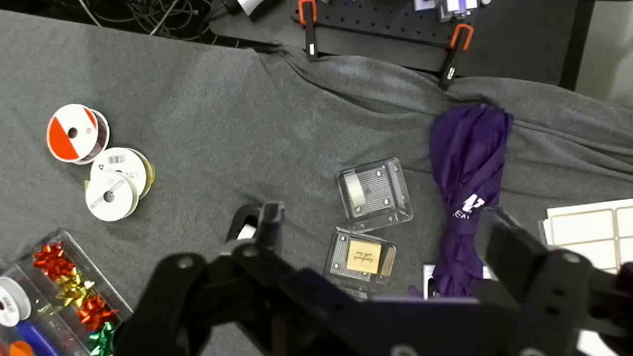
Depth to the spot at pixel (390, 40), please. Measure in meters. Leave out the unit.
0.603
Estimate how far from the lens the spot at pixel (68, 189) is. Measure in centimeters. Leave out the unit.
65.2
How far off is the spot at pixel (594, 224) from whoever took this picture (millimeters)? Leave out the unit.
613
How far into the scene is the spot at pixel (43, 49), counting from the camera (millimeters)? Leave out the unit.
639
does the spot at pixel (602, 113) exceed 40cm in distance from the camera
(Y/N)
Y
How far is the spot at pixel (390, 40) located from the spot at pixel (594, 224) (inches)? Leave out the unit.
18.2
